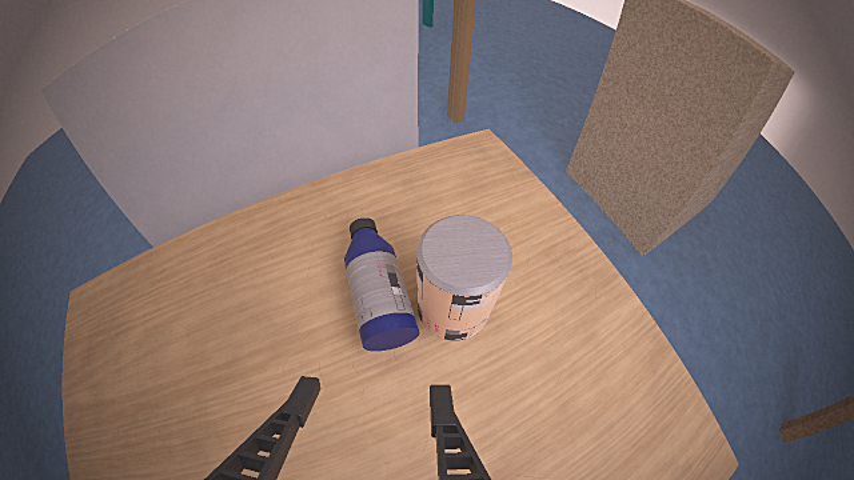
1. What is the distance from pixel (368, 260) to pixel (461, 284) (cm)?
11 centimeters
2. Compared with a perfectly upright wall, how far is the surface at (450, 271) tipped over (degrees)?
90 deg
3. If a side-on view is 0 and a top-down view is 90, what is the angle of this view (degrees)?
54 deg
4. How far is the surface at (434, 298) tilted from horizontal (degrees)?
90 deg
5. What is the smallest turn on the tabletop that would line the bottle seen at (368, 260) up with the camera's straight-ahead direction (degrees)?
18 deg
